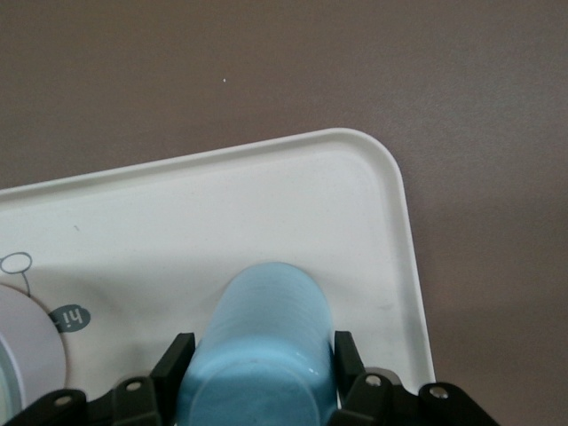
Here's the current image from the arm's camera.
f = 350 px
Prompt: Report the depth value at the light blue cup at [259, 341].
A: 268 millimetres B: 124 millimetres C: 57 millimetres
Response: B

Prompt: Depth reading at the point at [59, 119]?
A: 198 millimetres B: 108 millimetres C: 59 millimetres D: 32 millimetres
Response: A

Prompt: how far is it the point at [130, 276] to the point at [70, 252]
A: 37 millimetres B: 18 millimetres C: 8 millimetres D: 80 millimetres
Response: A

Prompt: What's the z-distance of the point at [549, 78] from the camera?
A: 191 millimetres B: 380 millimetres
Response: A

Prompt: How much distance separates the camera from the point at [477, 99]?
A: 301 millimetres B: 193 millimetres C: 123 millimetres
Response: B

